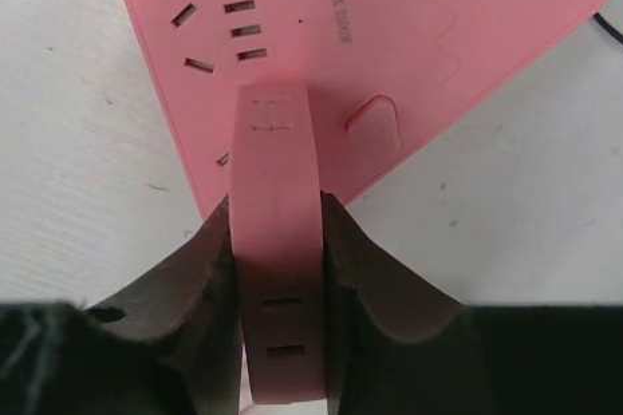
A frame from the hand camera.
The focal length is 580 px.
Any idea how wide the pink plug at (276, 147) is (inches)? around 0.7 inches
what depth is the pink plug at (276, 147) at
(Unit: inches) around 4.9 inches
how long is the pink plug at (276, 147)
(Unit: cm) around 7.4 centimetres
